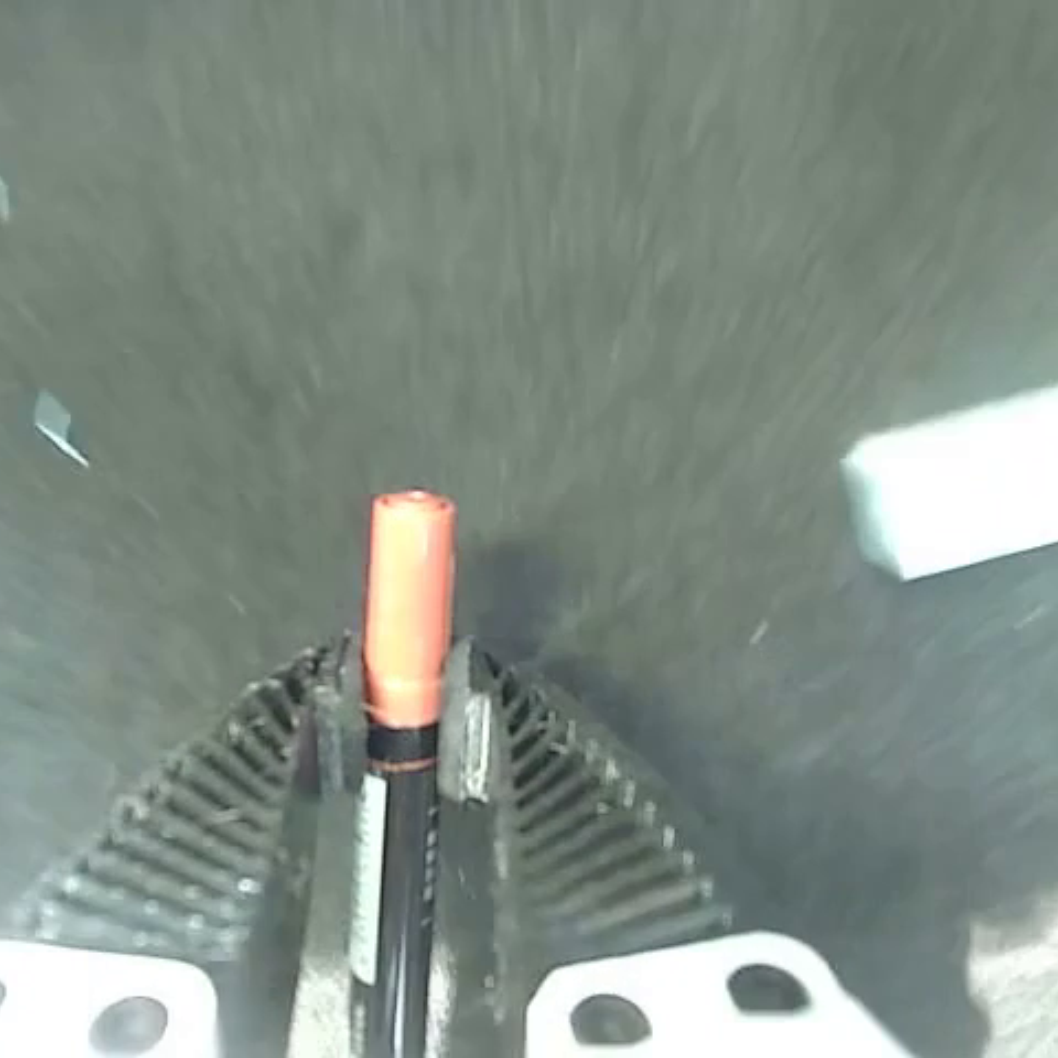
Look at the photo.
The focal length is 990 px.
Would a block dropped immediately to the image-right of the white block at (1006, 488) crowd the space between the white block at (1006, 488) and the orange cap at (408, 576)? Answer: no
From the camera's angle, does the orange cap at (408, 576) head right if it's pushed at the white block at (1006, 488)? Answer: yes
